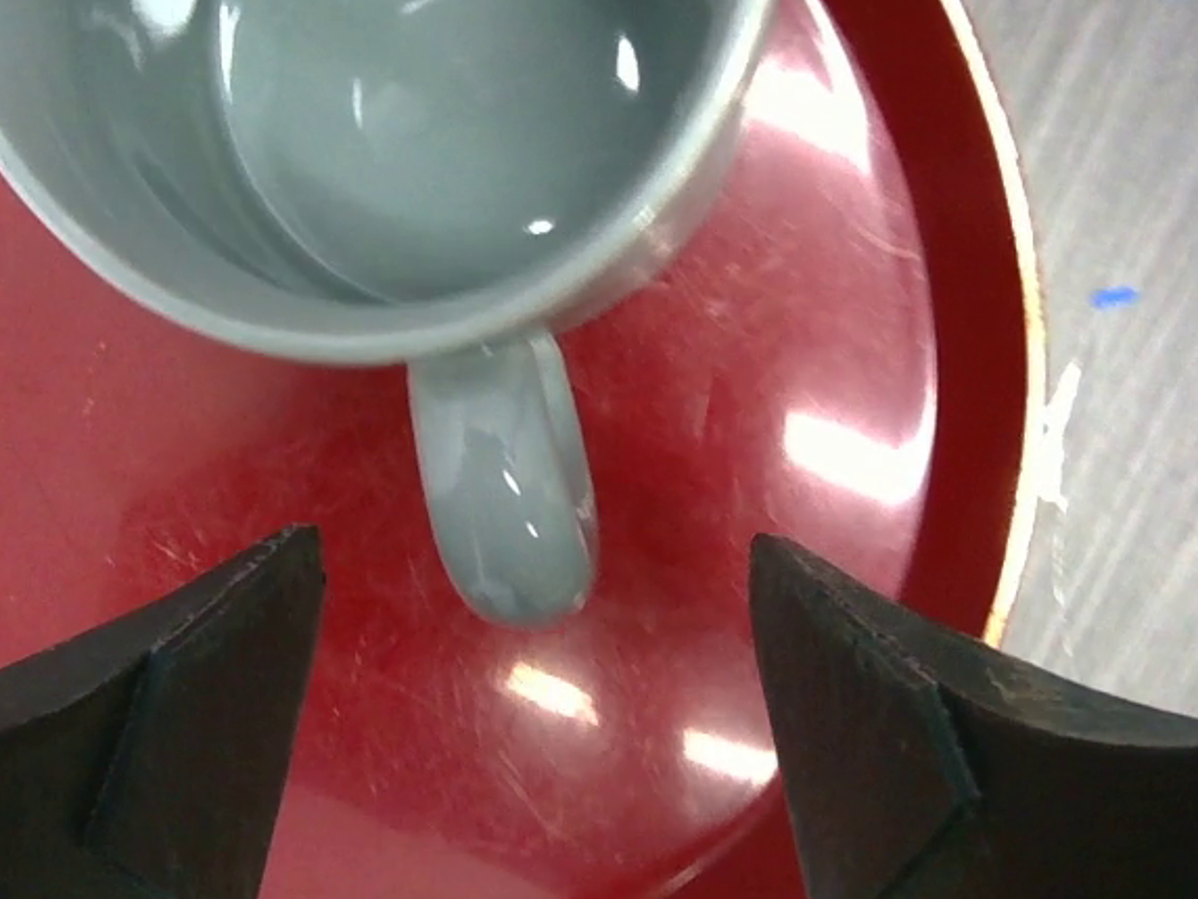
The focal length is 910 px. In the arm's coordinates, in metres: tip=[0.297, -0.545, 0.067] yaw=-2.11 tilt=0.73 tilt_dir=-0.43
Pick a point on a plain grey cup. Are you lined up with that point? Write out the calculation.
Plain grey cup: pixel (366, 139)
Where the gripper would land if lowered straight down: (532, 546)
Offset right in the picture ≈ -0.032 m
Offset up in the picture ≈ 0.068 m
Picture right, in the arm's axes = (cos(yaw), sin(yaw)) = (cos(-2.11), sin(-2.11)) = (-0.513, -0.858)
Picture up, in the arm's axes = (-sin(yaw), cos(yaw)) = (0.858, -0.513)
Move = offset right × picture right + offset up × picture up = -0.032 × (-0.513, -0.858) + 0.068 × (0.858, -0.513) = (0.075, -0.007) m
New position = tip + move = (0.297, -0.545) + (0.075, -0.007) = (0.372, -0.552) m
Distance to move = √(0.075² + (-0.007)²) = 0.075 m
Lined up (within 0.02 m)? 0.075 ≥ 0.02, so no
